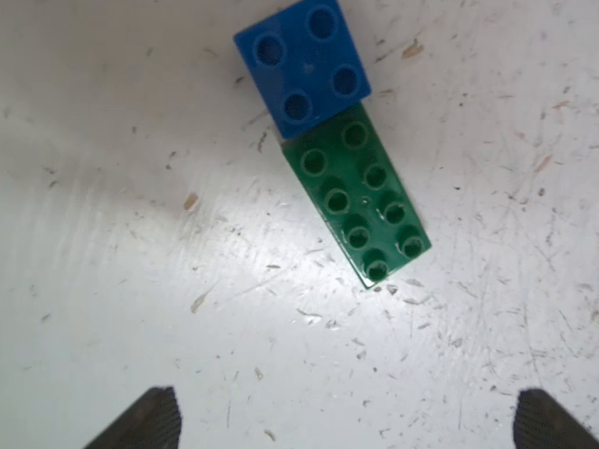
Side of the blue square at (304, 61) the gripper is on (as seen in the image): right
Vertical direction in the photo, the long dark-green brick at (355, 197) to the blue square at (304, 61): up.
